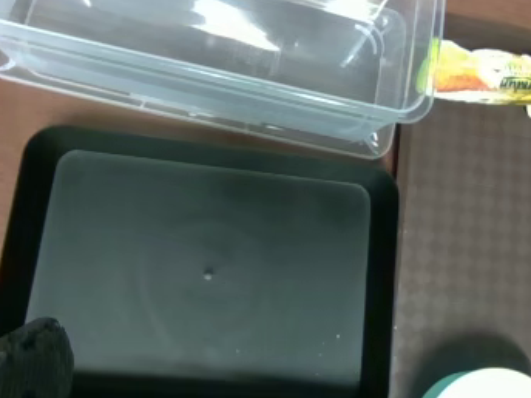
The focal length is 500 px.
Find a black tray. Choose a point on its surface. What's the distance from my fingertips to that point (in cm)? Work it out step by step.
Where the fingertips would meet: pixel (297, 343), depth ≈ 9.5 cm
Black tray: pixel (201, 255), depth ≈ 38.3 cm
Ahead = object depth - fingertip depth = 38.3 - 9.5 = 28.8 cm
Right of the fingertips ≈ -7.6 cm
Down from the fingertips ≈ 3.5 cm
Straight-line distance = √(ahead² + right² + down²) = √(28.8² + (-7.6)² + 3.5²) = 30.0 cm
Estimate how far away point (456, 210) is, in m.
0.423
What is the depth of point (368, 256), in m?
0.404
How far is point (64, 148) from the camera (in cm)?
38.1
